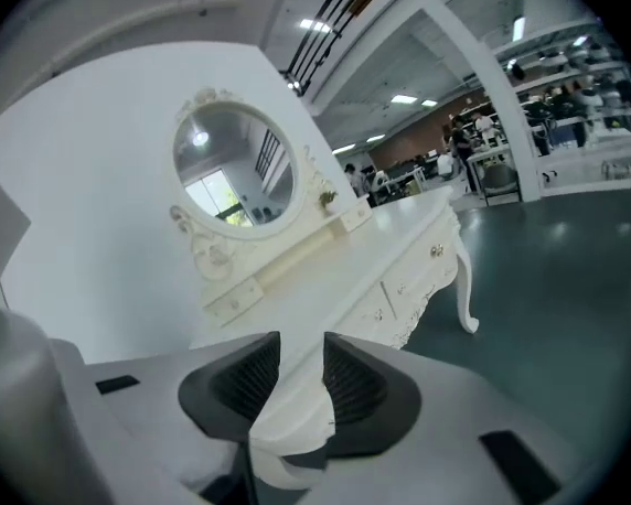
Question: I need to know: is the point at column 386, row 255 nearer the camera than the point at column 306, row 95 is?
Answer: yes

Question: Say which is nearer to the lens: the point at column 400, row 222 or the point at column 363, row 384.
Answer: the point at column 363, row 384

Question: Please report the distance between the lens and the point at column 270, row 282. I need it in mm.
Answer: approx. 537 mm

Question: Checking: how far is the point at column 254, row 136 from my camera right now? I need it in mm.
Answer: approx. 606 mm

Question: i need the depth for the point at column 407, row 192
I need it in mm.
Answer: approx. 4587 mm

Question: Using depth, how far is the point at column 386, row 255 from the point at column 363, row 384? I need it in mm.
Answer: approx. 303 mm

